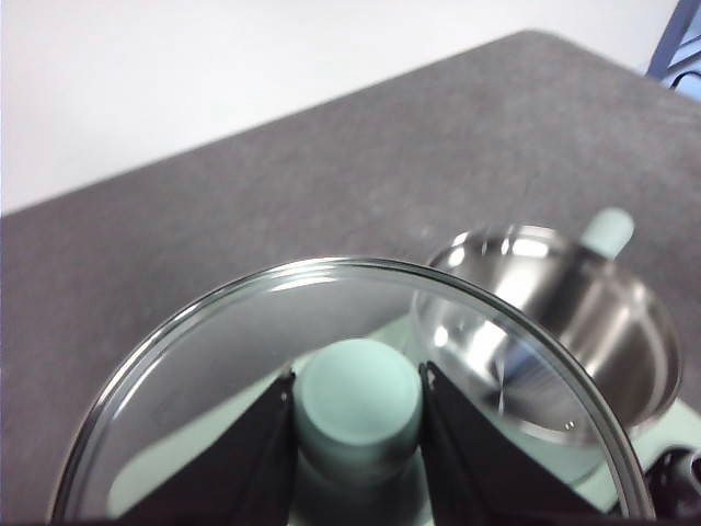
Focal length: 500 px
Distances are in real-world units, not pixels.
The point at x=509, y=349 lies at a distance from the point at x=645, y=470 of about 23.4 cm.
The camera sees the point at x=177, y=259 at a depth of 50.0 cm.
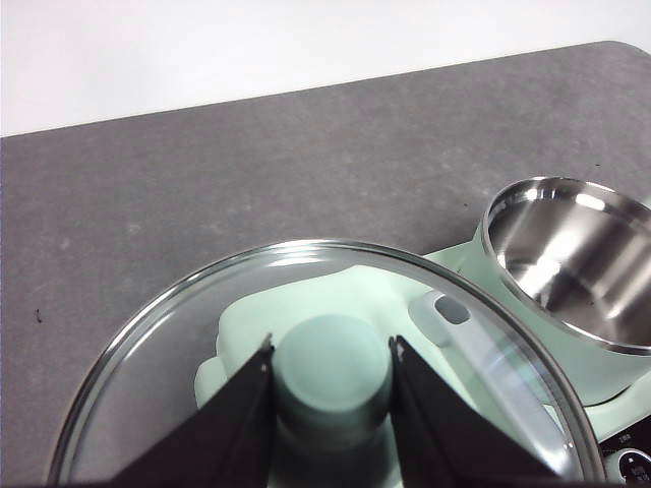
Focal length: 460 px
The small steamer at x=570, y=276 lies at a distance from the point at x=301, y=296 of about 32.0 cm.
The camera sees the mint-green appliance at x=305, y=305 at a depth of 18.4 cm.
